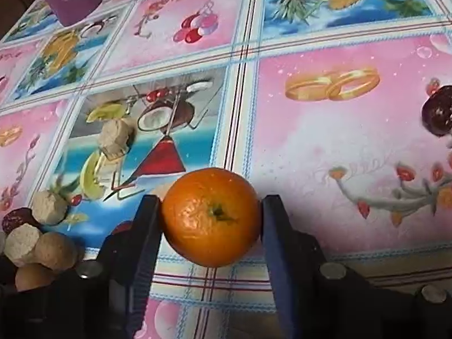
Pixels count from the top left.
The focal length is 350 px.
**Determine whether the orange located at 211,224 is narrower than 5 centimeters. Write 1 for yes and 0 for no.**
1

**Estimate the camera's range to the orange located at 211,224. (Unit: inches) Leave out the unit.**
4.2

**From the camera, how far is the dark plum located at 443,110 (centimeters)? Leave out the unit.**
13.0

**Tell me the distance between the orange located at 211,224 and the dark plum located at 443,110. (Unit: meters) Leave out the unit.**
0.114

